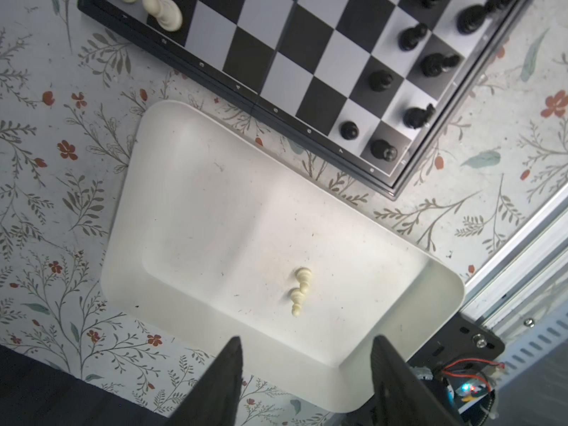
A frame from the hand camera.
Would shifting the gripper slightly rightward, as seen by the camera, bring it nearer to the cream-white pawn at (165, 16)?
no
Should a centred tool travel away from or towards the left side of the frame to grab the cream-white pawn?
towards
